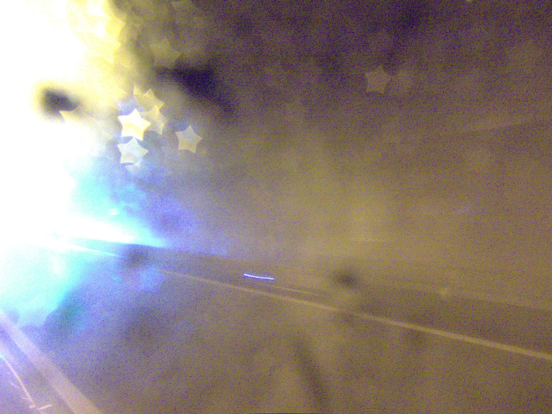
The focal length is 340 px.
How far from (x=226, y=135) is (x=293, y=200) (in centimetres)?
289

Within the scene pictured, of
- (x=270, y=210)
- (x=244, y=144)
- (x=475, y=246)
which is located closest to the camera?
(x=475, y=246)

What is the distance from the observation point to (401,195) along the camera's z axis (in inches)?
244

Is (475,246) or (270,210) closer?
(475,246)

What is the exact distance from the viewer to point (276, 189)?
8381 mm

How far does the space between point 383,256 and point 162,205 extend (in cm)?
842

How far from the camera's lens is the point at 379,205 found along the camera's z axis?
647cm

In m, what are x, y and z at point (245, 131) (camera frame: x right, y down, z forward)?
(-0.78, -1.90, 8.95)

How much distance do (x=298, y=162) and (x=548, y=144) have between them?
4571 millimetres

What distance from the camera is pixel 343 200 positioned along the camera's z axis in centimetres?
708

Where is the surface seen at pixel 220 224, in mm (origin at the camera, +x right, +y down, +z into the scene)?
(-1571, 480, 9872)

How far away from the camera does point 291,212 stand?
26.3 ft

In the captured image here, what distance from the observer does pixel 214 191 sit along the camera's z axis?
10138 mm

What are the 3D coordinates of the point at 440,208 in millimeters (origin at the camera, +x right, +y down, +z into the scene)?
(2771, 21, 5698)

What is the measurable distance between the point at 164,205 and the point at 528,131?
10.6 metres

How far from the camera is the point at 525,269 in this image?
479 cm

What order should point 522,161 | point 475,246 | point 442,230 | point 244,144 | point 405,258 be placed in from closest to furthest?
point 522,161, point 475,246, point 442,230, point 405,258, point 244,144

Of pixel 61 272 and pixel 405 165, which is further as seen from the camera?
pixel 61 272

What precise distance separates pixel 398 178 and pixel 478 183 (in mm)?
1326

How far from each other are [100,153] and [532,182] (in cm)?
1610

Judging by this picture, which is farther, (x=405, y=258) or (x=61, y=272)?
(x=61, y=272)

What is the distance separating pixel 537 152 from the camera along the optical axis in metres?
4.75

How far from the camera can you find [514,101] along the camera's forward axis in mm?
4865
